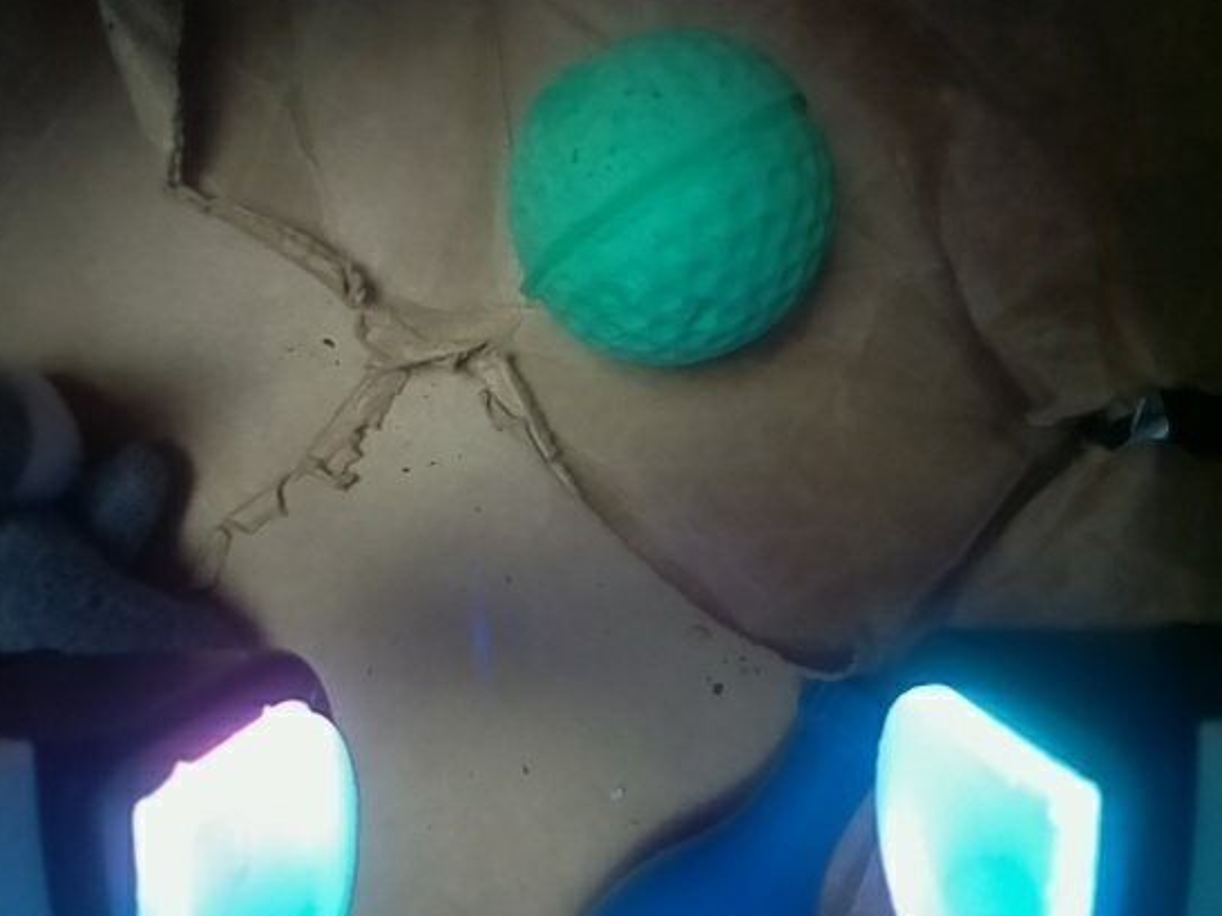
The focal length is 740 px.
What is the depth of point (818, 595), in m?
0.111
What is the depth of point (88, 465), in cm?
10.8
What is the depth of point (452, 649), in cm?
11.3
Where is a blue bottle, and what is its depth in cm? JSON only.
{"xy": [785, 859], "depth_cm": 10.0}
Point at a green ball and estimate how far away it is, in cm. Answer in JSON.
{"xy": [673, 197], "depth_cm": 8.1}
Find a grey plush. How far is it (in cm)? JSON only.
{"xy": [3, 532], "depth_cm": 8.6}
